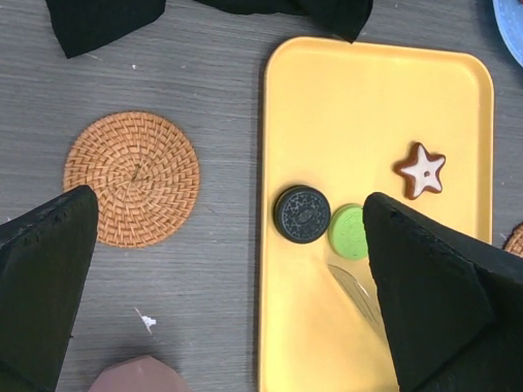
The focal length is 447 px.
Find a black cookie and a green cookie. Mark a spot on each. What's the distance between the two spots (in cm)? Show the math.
Black cookie: pixel (302, 214), depth ≈ 34.8 cm
Green cookie: pixel (349, 231), depth ≈ 36.5 cm
Difference in the image plane ≈ 4.4 cm
Depth difference = 36.5 - 34.8 = 1.7 cm
Total distance = √(difference in the image plane² + depth difference²) = √(4.4² + 1.7²) = 4.7 cm
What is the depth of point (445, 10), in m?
0.403
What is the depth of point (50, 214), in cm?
11.5
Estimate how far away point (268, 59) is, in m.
0.353
